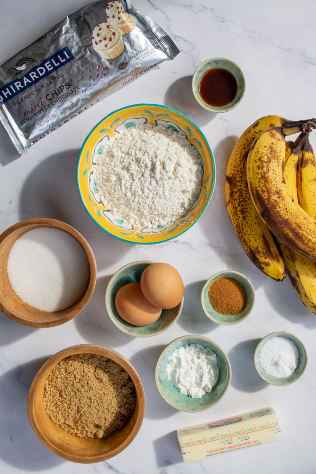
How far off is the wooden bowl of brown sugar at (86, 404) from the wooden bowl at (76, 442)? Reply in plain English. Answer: Looks like 4.7cm.
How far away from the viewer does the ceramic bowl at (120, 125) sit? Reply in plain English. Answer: Approximately 42.4cm.
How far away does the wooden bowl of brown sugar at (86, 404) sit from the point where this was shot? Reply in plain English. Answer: Maybe 42.7cm.
